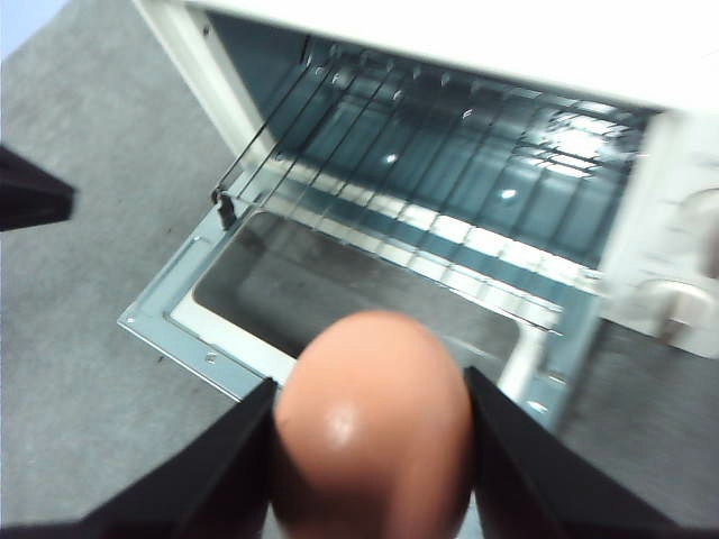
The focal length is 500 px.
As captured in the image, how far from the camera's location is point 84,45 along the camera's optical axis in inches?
25.26

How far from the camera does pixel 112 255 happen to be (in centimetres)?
46.0

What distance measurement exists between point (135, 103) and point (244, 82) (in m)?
0.272

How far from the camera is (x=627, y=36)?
0.187 m

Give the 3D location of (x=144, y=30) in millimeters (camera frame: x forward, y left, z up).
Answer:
(631, 278, 295)

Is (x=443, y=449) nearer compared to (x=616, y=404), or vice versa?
(x=443, y=449)

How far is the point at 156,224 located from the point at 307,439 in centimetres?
42.6

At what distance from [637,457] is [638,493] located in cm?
2.0

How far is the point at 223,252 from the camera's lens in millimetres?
436

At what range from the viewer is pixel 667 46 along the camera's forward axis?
0.592ft

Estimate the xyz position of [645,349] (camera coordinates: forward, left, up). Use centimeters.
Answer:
(32.6, -17.7, -5.3)

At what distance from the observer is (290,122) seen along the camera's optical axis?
0.418m

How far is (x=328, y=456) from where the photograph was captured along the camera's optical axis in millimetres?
88

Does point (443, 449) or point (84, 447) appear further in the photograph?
point (84, 447)

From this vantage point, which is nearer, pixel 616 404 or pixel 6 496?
pixel 616 404

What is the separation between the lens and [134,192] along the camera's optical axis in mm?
494

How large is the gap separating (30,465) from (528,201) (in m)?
0.418

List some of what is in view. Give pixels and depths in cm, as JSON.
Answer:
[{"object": "egg", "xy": [371, 421], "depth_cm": 8.9}]
